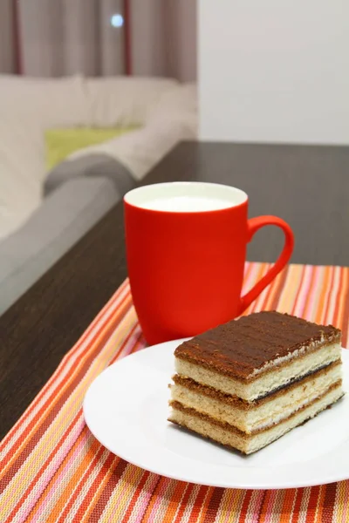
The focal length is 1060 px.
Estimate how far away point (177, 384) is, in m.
0.668
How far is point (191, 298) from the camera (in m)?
0.759
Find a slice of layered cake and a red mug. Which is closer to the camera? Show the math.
Slice of layered cake: at (256, 379), depth: about 63.2 cm
Red mug: at (192, 255), depth: about 74.8 cm
Depths: 63.2 < 74.8
Answer: slice of layered cake
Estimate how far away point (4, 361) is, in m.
0.769
